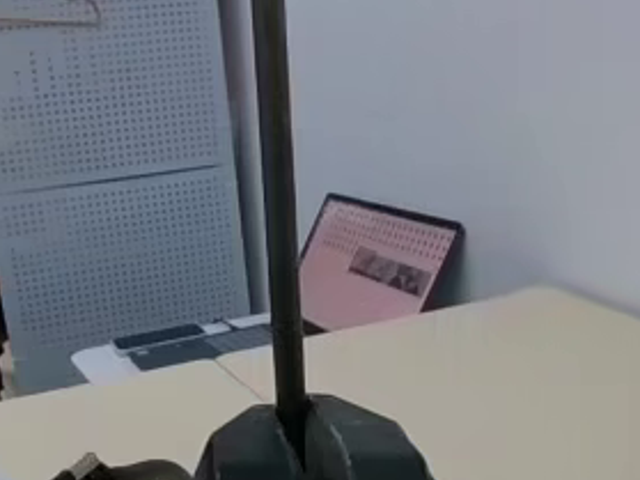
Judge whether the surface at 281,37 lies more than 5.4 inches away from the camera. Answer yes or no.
no

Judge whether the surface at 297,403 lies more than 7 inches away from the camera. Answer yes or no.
no

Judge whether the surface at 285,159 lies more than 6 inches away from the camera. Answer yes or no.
no

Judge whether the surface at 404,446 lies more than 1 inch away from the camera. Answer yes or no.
yes

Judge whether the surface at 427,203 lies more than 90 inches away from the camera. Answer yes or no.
no

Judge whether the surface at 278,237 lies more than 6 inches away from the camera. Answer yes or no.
no

